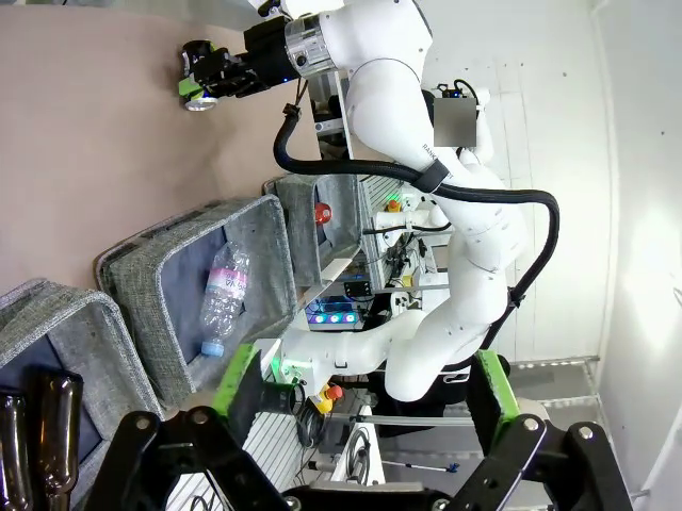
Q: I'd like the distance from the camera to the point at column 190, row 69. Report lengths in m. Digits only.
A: 0.503
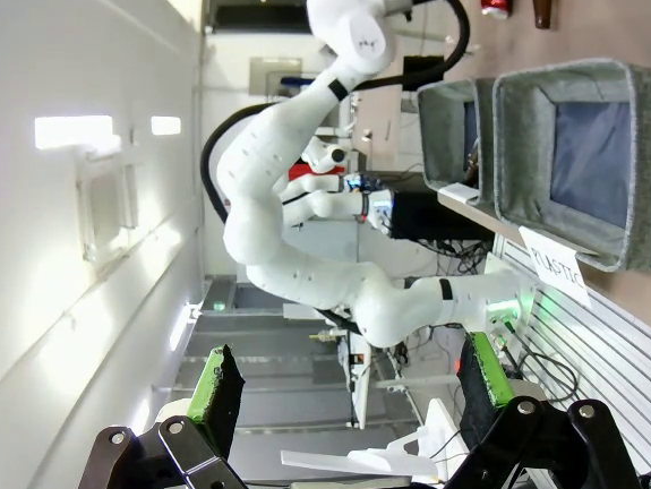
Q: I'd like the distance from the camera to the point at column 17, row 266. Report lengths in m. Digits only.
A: 1.735
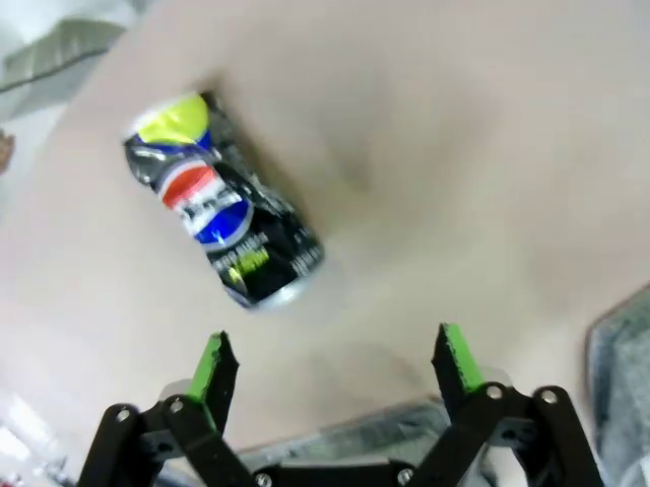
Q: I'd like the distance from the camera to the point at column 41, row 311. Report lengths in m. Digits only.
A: 0.270
